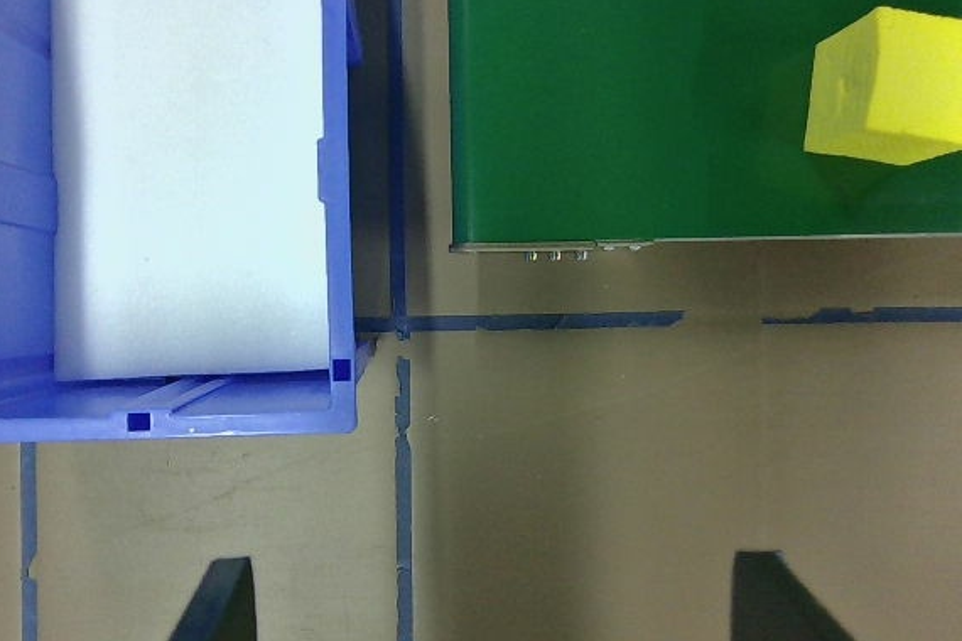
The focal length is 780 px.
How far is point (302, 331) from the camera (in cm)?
46.8
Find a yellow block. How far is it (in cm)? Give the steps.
Location: (885, 105)
Endpoints: (881, 160), (898, 11)
Span in pixels = sqrt((898 - 881)^2 + (160 - 11)^2) = 150 px
Physical span ≈ 7.8 cm
Depth = focal length * physical span / span in pixels = 780 * 7.8 / 150 = 40.6 cm
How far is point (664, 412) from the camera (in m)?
0.504
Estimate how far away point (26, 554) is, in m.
0.499
